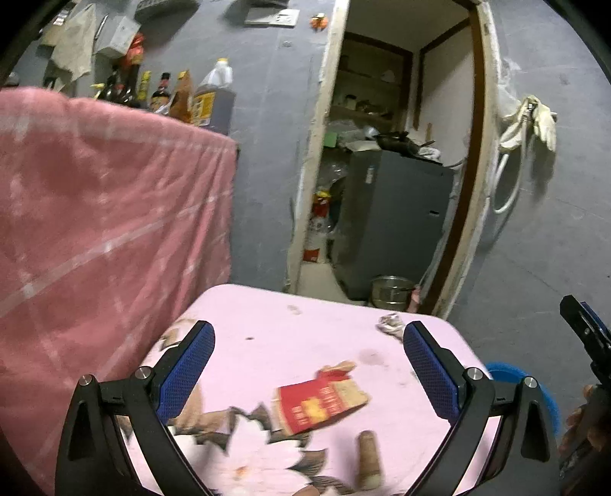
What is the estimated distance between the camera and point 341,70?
1.54 meters

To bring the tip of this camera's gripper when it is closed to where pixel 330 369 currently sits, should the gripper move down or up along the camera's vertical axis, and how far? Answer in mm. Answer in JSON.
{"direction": "down", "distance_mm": 72}

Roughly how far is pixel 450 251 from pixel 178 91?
1184 millimetres

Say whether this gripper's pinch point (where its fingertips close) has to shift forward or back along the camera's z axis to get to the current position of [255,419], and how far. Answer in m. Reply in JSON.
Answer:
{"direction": "forward", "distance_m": 0.040}

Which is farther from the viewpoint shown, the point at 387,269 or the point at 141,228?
the point at 387,269

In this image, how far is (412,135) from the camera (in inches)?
64.25

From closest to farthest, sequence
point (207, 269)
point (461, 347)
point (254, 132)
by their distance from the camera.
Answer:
1. point (461, 347)
2. point (207, 269)
3. point (254, 132)

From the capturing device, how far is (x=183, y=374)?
73 mm

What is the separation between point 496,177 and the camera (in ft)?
1.96

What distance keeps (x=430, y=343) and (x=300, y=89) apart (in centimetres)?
75.6

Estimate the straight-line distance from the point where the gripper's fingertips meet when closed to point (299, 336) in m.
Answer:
0.18

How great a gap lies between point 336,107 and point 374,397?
2.04 meters

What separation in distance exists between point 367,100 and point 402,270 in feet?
4.99

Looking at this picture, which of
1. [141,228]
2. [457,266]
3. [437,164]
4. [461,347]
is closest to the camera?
[141,228]

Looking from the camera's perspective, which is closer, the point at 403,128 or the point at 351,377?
the point at 351,377

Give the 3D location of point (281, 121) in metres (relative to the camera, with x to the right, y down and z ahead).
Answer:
(-0.078, -0.414, 0.627)

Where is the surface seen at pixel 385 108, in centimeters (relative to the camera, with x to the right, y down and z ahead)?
(70.7, -132.9, 170.3)

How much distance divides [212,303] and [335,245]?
1386mm

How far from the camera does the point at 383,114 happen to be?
171.9 centimetres

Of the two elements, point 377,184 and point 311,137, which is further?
point 377,184

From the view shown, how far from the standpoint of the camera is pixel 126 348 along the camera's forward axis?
7.19 inches

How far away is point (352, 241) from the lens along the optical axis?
1323mm

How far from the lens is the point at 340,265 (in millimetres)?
1506

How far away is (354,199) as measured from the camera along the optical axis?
1345mm

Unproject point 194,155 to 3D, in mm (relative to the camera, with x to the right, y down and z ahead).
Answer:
(-185, -169, 328)

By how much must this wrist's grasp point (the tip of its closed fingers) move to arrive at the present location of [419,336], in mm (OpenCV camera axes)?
(50, 0, -39)

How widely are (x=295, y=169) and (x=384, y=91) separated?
170.8 centimetres
